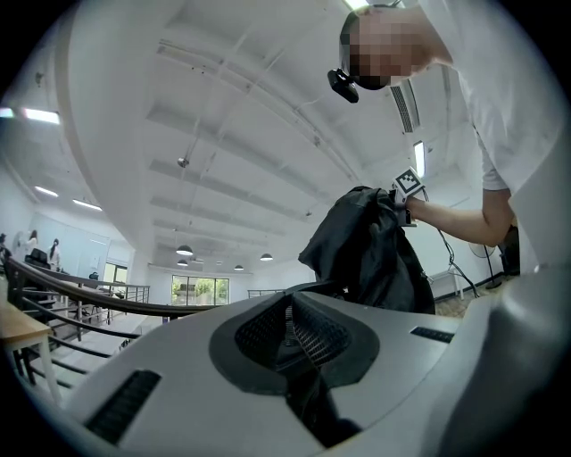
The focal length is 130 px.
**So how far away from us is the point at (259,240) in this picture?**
around 21.5 feet

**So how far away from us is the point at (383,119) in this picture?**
around 5.6 feet

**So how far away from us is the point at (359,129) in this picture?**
around 6.5 feet

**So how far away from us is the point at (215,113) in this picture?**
around 5.4 feet

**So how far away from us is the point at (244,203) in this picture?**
around 13.5 feet

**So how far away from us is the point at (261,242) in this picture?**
around 22.0 feet

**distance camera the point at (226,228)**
around 17.2 feet

